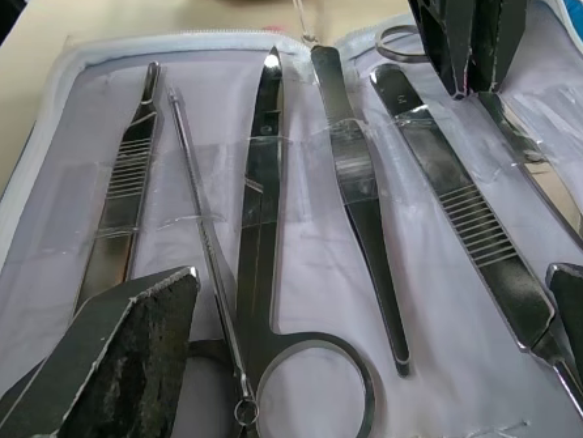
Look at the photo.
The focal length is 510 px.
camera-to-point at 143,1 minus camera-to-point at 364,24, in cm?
About 6cm further away.
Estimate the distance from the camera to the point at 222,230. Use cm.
Looks like 13cm.
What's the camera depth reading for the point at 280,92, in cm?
Looks like 17cm.
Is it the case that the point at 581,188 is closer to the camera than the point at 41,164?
Yes
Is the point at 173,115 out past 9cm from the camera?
Yes
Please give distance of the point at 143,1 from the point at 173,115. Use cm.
It's about 13cm.
